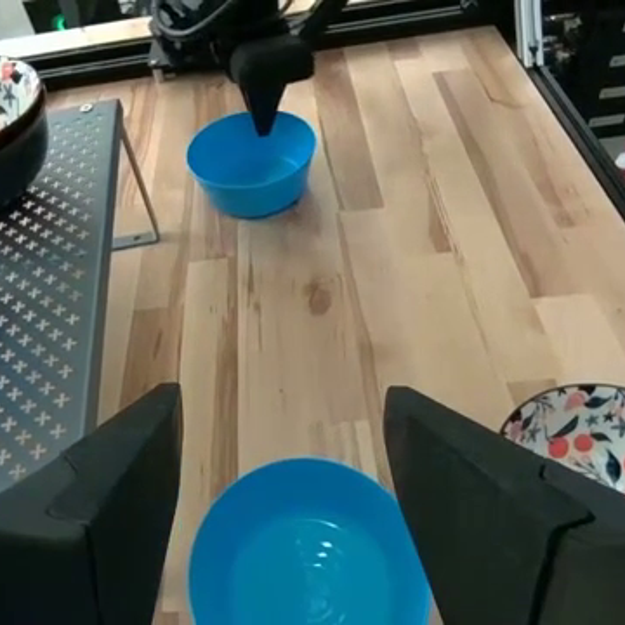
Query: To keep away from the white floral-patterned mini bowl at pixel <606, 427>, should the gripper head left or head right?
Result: left
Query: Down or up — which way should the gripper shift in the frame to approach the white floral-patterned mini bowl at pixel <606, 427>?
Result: down
